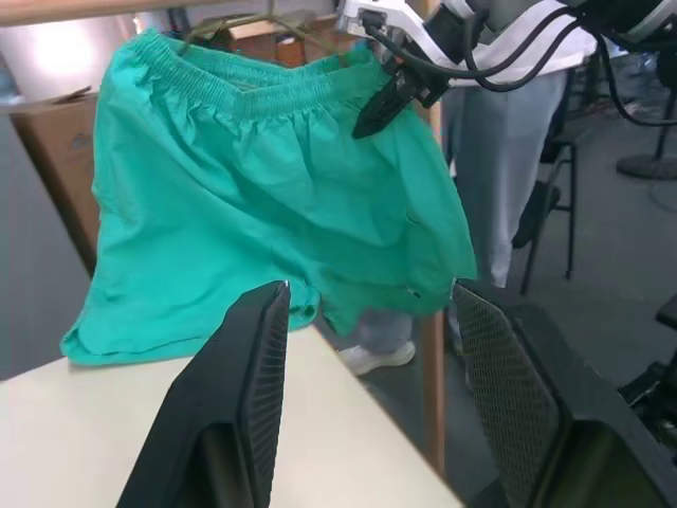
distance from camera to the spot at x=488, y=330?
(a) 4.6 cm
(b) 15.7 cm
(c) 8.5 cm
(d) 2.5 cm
(c) 8.5 cm

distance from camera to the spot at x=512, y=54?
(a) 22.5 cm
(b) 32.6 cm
(b) 32.6 cm

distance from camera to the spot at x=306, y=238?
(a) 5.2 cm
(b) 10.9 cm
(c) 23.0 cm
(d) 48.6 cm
(d) 48.6 cm

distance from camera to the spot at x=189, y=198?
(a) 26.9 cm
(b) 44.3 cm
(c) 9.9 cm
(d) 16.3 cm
(b) 44.3 cm

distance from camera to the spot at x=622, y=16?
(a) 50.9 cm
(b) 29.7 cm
(b) 29.7 cm

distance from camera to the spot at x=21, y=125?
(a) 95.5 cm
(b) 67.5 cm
(a) 95.5 cm

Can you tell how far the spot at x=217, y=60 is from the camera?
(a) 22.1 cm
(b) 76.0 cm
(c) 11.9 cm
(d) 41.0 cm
(d) 41.0 cm

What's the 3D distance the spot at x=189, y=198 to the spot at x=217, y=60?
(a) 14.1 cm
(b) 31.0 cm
(a) 14.1 cm

